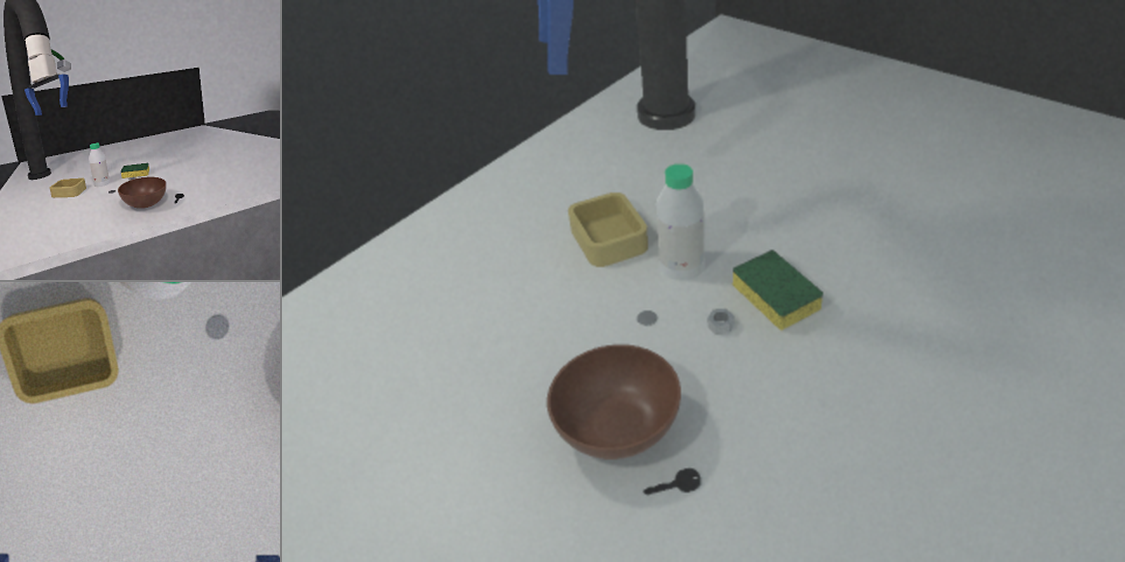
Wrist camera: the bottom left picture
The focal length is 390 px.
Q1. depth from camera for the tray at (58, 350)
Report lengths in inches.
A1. Looks like 14.4 inches.

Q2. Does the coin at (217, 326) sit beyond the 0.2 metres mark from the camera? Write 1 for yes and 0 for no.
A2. 1

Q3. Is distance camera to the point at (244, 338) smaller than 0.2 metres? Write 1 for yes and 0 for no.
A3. 0

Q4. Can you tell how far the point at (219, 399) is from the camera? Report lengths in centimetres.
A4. 41.0 centimetres from the camera.

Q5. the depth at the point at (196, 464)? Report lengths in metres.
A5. Somewhere near 0.435 metres.

